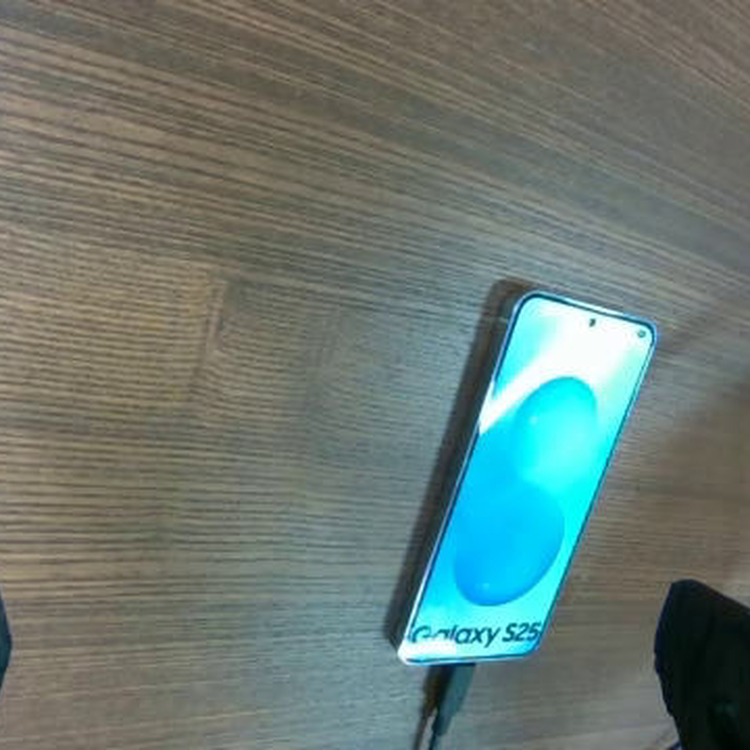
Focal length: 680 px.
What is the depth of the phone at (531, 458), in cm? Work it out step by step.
Actual span ≈ 14.4 cm
Endpoints: (453, 662), (591, 306)
Span in pixels = √((591 − 453)² + (662 − 306)²) = 382 px
Distance from the camera = focal length × actual span / span in pixels = 680 × 14.4 / 382 = 25.6 cm
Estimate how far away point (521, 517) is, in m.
0.250
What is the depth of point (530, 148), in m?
0.212
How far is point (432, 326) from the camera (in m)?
0.217
